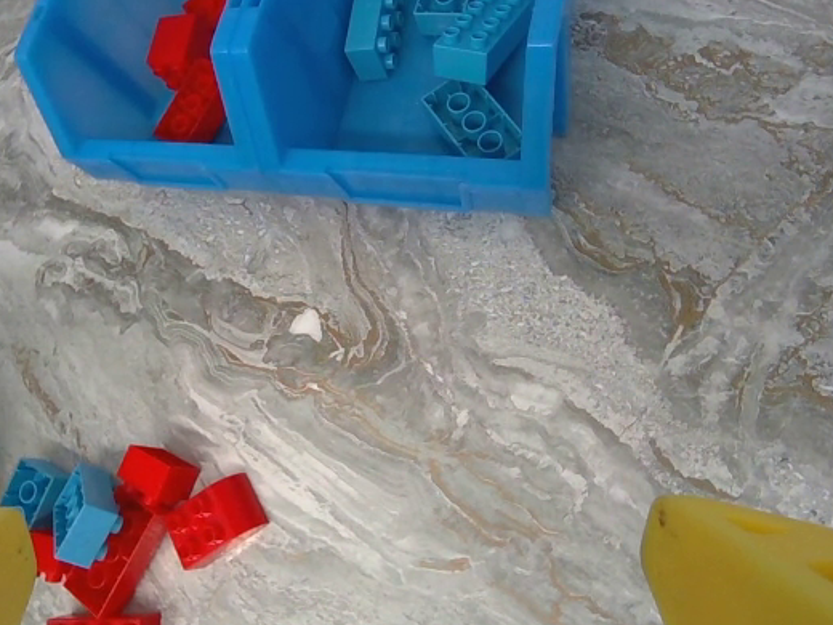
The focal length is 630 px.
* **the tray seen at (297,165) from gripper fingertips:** 26.7 centimetres
